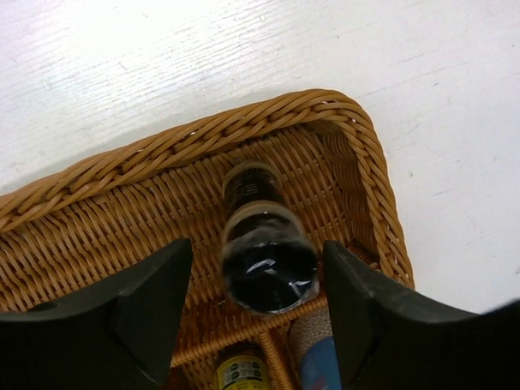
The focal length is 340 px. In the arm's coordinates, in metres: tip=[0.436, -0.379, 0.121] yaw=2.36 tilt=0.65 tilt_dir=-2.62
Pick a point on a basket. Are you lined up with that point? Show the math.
Basket: at (88, 220)
Spot straight below the gripper: (255, 246)
Error right in the picture ≈ -0.099 m
Error up in the picture ≈ -0.012 m (measured in the arm's xy plane; from this camera angle, the point appears above the landing spot)
Picture right, in the arm's axes = (cos(yaw), sin(yaw)) = (cos(2.36), sin(2.36)) = (-0.710, 0.704)
Picture up, in the arm's axes = (-sin(yaw), cos(yaw)) = (-0.704, -0.710)
Move = error right * picture right + error up * picture up = -0.099 * (-0.710, 0.704) + (-0.012) * (-0.704, -0.710) = (0.079, -0.061) m
Target = tip + move = (0.436, -0.379) + (0.079, -0.061) = (0.515, -0.440) m
Distance to move = sqrt(0.079^2 + (-0.061)^2) = 0.100 m
Lined up (within 0.02 m)? 0.100 >= 0.02, so no
